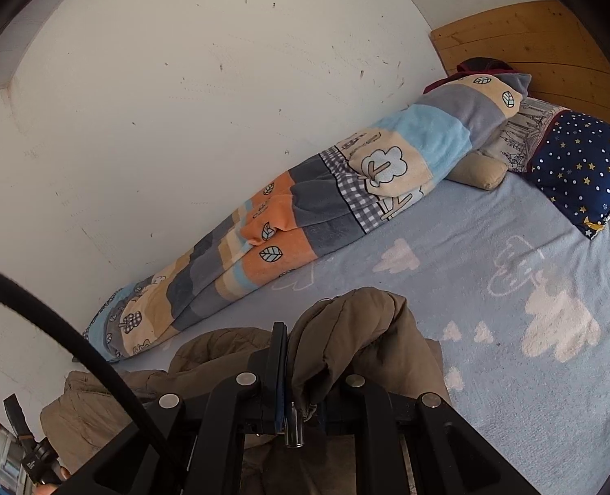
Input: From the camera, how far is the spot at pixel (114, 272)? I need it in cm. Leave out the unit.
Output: 107.3
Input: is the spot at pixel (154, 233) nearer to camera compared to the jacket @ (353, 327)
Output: No
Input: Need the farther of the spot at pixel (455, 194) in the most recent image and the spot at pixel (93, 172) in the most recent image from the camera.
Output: spot at pixel (93, 172) in the most recent image
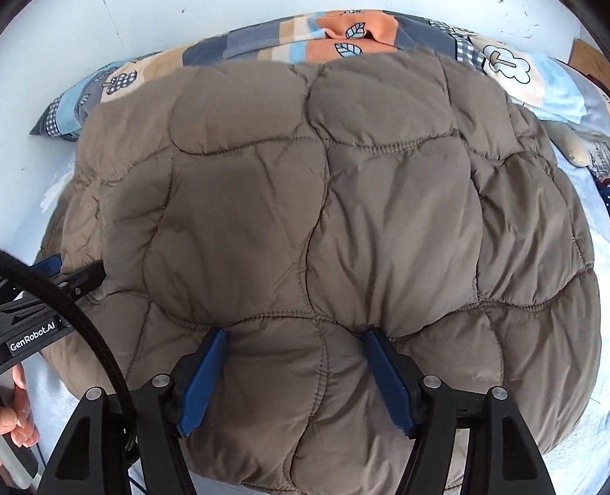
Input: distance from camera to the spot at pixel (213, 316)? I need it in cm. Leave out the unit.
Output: 11.7
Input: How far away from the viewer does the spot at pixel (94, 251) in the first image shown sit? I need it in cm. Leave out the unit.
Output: 99.4
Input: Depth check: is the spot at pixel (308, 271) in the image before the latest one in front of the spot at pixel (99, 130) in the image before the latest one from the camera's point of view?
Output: Yes
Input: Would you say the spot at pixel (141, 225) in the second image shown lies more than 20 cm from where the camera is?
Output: No
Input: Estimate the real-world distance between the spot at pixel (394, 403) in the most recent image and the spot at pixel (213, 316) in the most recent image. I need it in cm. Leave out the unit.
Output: 9.3
